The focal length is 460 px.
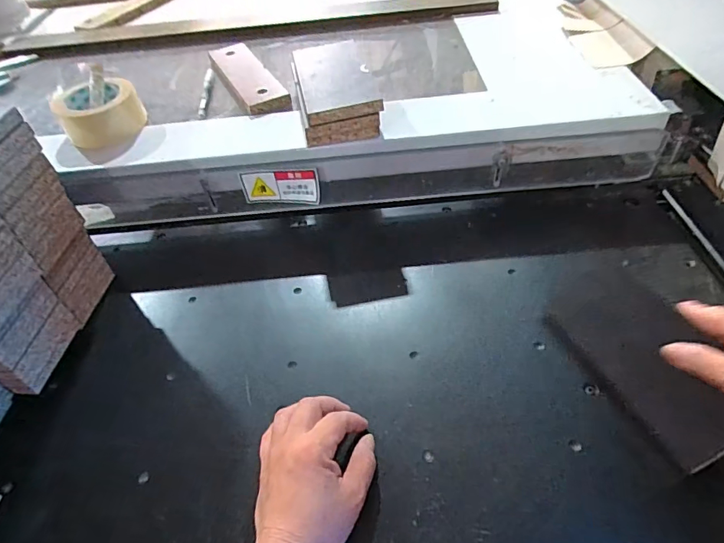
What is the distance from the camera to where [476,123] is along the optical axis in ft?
1.915

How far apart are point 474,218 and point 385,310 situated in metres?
0.207

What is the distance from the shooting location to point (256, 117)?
0.641 meters

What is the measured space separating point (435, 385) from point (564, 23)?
0.649 metres

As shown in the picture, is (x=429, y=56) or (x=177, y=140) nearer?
(x=177, y=140)

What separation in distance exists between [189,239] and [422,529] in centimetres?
48.4

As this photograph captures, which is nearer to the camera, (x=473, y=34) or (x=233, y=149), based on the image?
(x=233, y=149)

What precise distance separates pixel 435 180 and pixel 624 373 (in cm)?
31.7

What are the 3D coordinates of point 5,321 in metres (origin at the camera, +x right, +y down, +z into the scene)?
(-0.336, 0.047, 0.433)

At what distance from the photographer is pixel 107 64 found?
0.776 m

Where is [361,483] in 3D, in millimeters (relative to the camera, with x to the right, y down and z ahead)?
(0, 170, 370)

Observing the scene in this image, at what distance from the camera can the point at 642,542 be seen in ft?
1.160

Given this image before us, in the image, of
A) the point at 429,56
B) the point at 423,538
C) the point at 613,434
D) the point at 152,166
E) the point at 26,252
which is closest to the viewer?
the point at 423,538

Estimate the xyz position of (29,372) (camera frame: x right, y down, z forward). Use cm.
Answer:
(-33.8, 10.2, 46.7)

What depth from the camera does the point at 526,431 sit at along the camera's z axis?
0.417m

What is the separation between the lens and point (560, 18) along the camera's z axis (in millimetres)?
772

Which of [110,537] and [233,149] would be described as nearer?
[110,537]

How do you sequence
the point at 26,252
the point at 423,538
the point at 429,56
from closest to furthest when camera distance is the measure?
the point at 423,538
the point at 26,252
the point at 429,56

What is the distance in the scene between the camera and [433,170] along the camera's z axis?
601mm

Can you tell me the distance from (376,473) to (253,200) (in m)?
0.380

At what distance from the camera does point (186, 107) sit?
72.1cm

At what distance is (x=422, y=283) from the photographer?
1.823 feet

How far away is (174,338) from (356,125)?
329 mm
